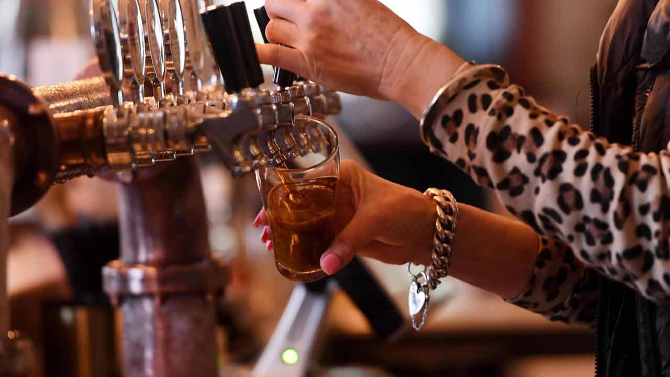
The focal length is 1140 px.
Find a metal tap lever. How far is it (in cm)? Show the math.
Location: (279, 73)
Opposite edges: (258, 8), (287, 86)
Size in the image = √((287 − 258)² + (86 − 8)²) = 83 px
Real size ≈ 7.2 cm
Depth = focal length × real size / size in the image = 1140 × 7.2 / 83 = 98.9 cm
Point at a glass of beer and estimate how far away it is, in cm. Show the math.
Location: (303, 200)
Opposite edges: (294, 280), (311, 117)
Size in the image = √((311 − 294)² + (280 − 117)²) = 164 px
Real size ≈ 14.3 cm
Depth = focal length × real size / size in the image = 1140 × 14.3 / 164 = 99.4 cm
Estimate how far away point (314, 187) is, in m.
0.992
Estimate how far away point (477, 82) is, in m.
0.933
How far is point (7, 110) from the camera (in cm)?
75.2
